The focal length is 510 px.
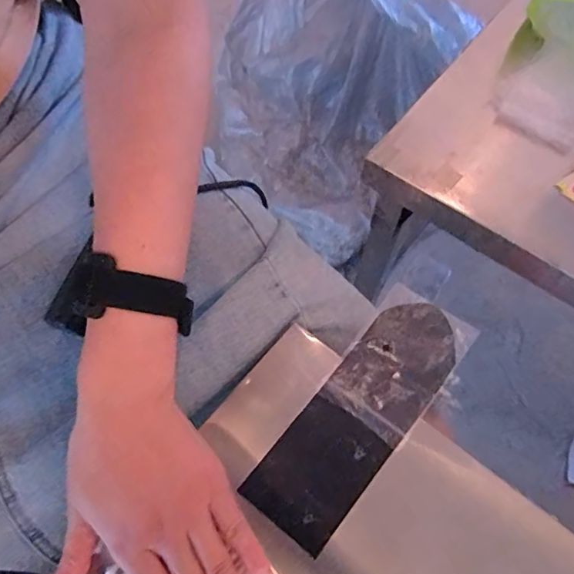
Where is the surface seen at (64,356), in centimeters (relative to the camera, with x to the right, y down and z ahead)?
(-15.4, 4.8, 34.1)

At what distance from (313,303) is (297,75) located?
62.3cm

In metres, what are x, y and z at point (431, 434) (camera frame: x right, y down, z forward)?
(0.091, 0.095, 0.328)

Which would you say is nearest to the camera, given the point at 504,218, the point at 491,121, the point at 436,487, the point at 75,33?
the point at 436,487

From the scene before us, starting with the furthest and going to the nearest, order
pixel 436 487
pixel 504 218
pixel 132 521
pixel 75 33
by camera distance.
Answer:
1. pixel 504 218
2. pixel 75 33
3. pixel 436 487
4. pixel 132 521

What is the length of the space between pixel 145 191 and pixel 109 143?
0.111 ft

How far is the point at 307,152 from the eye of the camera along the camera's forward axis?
0.96m

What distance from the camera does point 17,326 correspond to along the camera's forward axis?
32.6 centimetres

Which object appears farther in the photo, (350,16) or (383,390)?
(350,16)

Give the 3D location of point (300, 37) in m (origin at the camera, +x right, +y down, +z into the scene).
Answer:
(0.021, -0.434, 0.930)

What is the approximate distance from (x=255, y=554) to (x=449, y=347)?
185 mm

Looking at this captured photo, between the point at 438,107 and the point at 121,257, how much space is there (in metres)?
0.34

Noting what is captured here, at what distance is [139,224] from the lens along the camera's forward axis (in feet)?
0.90

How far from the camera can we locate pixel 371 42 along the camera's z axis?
886mm

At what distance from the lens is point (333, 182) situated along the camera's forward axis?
37.05 inches

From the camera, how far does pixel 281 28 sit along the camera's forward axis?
96.3cm

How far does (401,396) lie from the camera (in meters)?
0.34

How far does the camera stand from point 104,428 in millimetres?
276

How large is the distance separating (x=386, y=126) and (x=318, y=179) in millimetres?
145

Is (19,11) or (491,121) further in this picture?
(491,121)

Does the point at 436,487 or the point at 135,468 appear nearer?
the point at 135,468

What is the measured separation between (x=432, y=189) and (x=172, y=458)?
299 millimetres

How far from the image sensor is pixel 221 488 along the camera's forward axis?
11.72 inches
